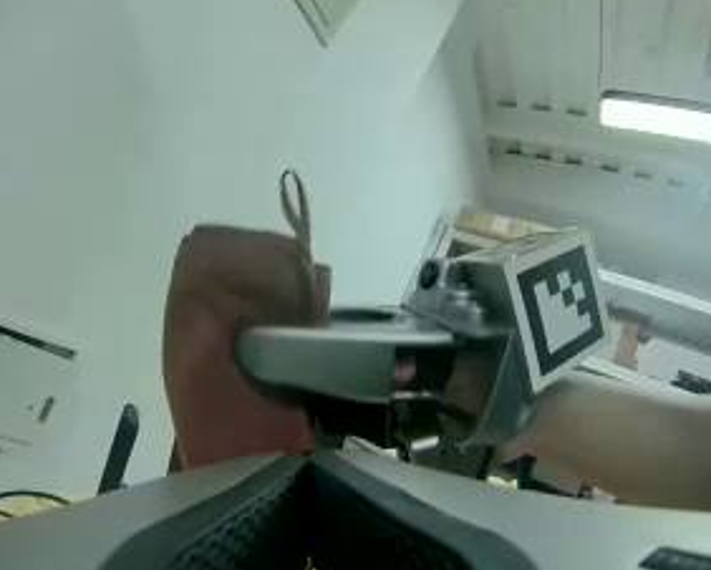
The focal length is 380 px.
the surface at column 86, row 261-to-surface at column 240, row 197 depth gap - 0.21 metres.
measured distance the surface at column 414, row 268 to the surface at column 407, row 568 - 2.05 metres.
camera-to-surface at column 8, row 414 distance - 0.43 metres.
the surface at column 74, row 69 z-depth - 0.39 metres.
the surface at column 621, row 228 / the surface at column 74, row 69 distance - 2.95 metres.
